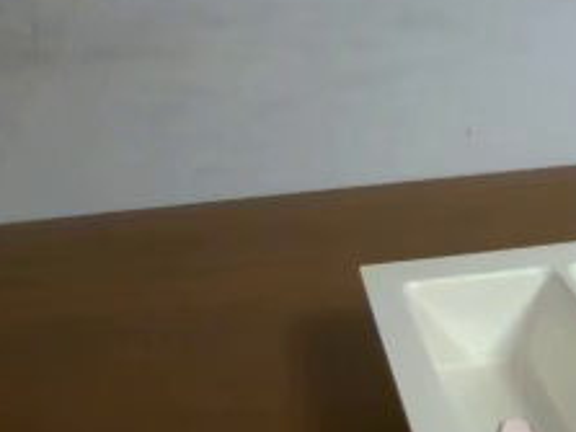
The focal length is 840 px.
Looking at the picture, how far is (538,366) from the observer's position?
401mm

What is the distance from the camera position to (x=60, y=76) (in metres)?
0.58

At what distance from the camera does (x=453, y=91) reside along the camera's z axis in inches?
23.74

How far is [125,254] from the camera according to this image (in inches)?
22.07

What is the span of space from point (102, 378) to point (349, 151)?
0.27 metres

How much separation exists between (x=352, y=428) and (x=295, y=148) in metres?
0.28

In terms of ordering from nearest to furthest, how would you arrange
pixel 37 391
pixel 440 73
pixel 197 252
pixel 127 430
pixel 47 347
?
pixel 127 430 → pixel 37 391 → pixel 47 347 → pixel 197 252 → pixel 440 73

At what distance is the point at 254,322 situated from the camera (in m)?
0.47

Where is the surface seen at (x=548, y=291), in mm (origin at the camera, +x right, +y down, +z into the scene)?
(124, 36, 399)

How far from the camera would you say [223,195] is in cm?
62.4

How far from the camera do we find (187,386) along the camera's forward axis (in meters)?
0.42

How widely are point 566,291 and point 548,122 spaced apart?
255mm

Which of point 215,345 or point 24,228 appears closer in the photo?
point 215,345

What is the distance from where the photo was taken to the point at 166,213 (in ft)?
2.02

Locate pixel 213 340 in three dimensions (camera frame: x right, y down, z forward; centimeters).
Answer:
(-4.1, 6.9, 45.8)

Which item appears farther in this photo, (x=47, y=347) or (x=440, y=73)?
(x=440, y=73)

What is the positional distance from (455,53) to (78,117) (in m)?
0.27

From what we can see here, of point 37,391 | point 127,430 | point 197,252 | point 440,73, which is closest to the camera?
point 127,430

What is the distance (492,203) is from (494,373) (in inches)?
7.83

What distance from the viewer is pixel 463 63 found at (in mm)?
595

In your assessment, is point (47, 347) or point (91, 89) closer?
point (47, 347)

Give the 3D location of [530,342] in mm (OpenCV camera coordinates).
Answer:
(118, 62, 406)

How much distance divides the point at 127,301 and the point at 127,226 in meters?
0.11
